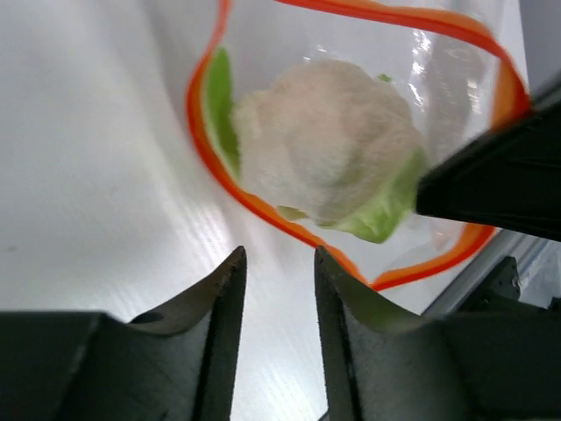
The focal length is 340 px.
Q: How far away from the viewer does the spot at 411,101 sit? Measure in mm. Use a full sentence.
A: The depth of the spot at 411,101 is 324 millimetres.
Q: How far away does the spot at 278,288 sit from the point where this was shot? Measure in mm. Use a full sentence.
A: From the lens, the spot at 278,288 is about 247 millimetres away.
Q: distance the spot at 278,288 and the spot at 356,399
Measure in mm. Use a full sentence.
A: The distance from the spot at 278,288 to the spot at 356,399 is 181 millimetres.
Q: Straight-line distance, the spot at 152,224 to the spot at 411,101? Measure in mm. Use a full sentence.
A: The segment joining the spot at 152,224 and the spot at 411,101 has a length of 260 millimetres.
